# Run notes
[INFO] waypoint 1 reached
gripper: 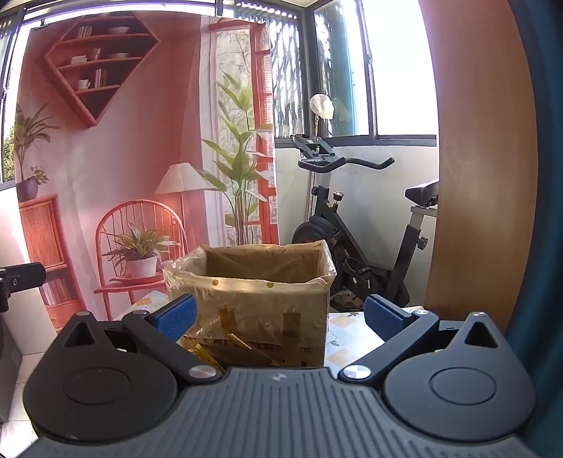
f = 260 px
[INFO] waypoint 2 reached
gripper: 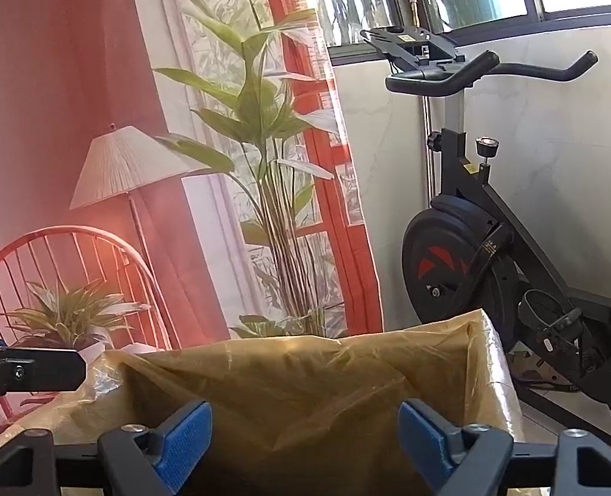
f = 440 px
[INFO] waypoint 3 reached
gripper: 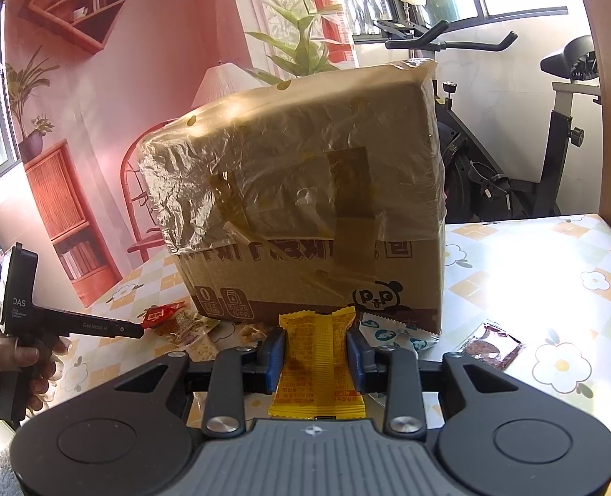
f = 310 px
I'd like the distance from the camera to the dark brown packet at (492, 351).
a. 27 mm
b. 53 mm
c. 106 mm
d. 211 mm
d
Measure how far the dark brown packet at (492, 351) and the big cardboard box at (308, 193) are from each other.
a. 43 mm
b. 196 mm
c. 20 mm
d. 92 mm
b
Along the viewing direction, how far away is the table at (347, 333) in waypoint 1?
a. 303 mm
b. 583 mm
b
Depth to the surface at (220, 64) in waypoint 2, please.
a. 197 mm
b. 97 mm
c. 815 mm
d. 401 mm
c
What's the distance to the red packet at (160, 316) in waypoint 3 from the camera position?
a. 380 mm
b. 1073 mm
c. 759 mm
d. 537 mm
a
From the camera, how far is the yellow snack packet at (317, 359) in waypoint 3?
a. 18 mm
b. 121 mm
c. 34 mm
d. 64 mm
b
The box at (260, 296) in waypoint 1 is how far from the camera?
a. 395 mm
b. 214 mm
a
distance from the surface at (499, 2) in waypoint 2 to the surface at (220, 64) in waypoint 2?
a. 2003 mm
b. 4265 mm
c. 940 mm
c
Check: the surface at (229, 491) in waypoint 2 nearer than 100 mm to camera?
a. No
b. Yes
a
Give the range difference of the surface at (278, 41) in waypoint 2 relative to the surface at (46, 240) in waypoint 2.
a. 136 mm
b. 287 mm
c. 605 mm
a
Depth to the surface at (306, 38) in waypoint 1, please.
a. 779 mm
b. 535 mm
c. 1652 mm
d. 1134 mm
c
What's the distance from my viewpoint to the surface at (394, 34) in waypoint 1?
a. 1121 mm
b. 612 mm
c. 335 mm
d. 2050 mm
a
